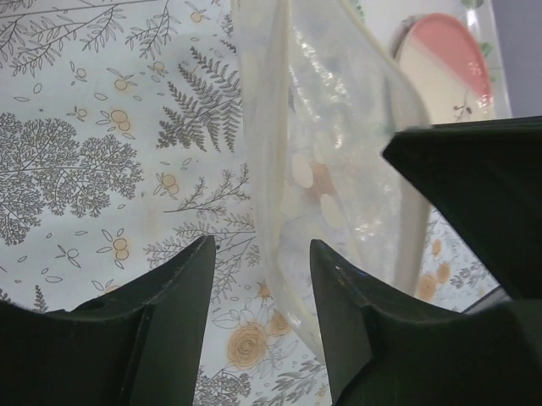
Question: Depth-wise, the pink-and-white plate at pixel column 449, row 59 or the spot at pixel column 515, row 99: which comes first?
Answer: The pink-and-white plate at pixel column 449, row 59 is the nearer one.

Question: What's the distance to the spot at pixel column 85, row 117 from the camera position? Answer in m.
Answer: That's 0.236 meters.

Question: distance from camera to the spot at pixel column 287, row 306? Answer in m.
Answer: Estimated at 0.321 meters.

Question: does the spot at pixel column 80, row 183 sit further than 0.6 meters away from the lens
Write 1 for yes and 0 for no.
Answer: 0

